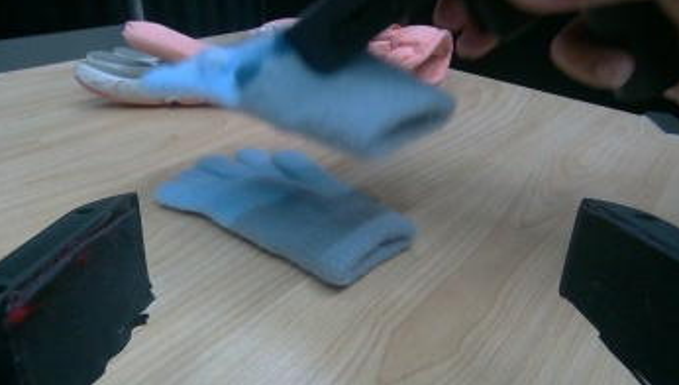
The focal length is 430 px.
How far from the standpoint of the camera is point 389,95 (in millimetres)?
170

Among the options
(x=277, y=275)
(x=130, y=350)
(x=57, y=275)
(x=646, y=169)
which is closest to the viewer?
(x=57, y=275)

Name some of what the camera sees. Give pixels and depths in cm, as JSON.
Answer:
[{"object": "blue glove", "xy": [330, 95], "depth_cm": 16.6}]

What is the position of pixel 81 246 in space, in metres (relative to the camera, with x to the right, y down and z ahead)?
(-0.040, 0.008, 0.063)

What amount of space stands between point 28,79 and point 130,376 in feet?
1.254

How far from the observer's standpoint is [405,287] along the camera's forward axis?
187 mm

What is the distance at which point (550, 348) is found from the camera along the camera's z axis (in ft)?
0.540

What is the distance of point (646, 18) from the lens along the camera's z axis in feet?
0.531

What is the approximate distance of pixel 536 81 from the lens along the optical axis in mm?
483

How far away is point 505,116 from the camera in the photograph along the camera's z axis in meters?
0.369

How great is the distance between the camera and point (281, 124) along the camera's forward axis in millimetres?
168

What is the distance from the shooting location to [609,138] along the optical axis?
34.3 centimetres

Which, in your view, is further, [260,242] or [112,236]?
[260,242]

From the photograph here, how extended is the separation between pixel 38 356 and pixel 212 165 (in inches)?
7.91

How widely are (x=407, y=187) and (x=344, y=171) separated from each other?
1.59 inches

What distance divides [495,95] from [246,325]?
1.139 ft

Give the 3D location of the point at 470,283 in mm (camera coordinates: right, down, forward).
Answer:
(57, 40, 192)

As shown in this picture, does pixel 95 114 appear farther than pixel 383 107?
Yes
